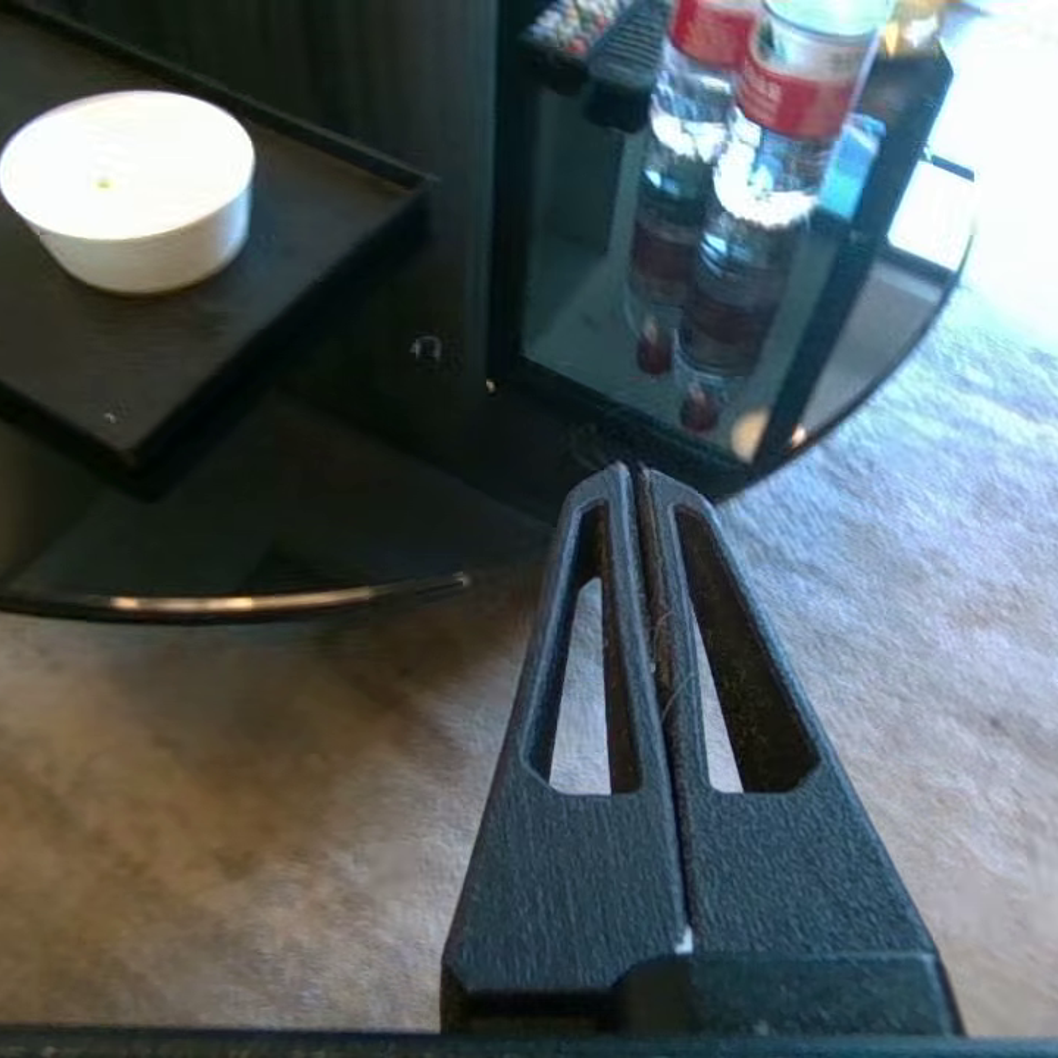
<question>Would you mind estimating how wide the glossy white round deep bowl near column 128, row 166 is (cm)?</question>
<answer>My estimate is 11.7 centimeters.</answer>
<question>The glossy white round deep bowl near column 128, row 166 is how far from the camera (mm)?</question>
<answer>Somewhere near 500 millimeters.</answer>
